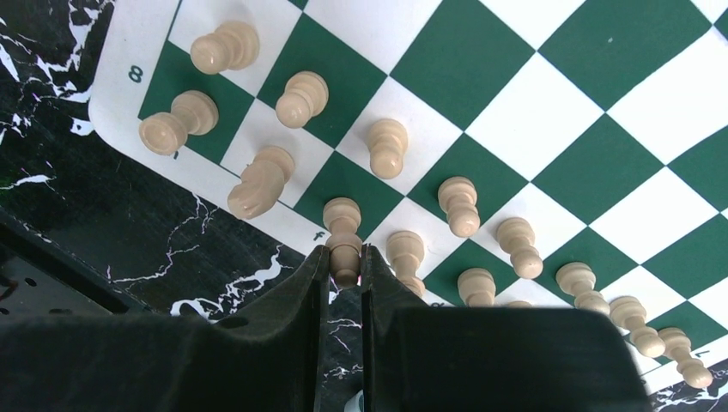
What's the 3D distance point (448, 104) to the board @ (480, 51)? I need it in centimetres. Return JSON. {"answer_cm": 2.1}
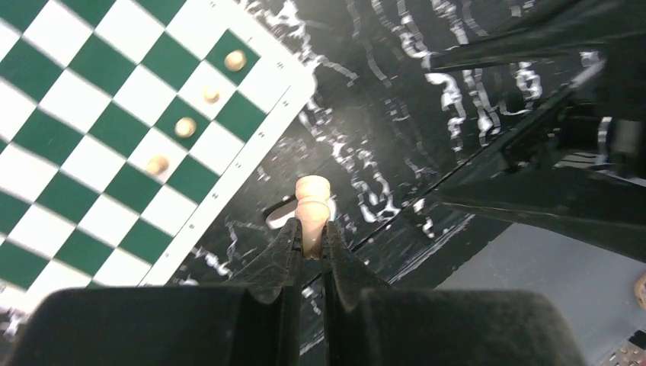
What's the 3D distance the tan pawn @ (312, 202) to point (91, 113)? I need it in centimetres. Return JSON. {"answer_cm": 23.4}
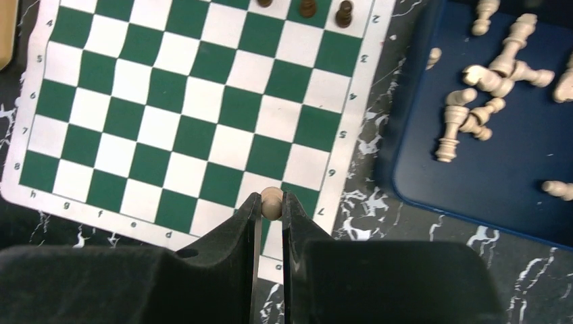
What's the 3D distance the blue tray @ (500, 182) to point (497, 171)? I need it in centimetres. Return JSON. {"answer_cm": 1.0}
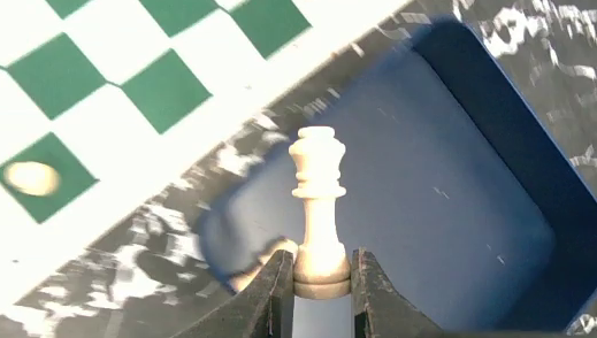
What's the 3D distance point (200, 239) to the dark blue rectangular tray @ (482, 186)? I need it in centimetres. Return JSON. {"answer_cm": 18.2}
